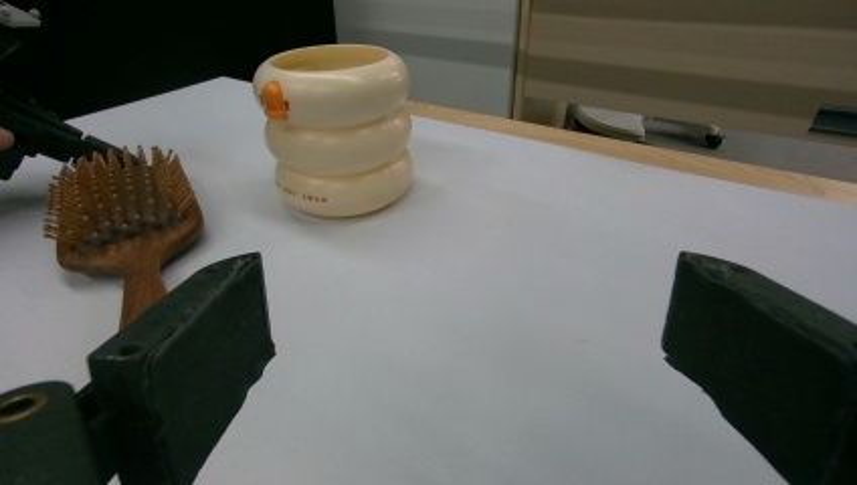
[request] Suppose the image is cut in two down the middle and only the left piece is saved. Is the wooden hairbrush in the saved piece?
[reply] Yes.
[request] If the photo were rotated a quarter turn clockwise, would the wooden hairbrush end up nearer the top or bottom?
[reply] Top.
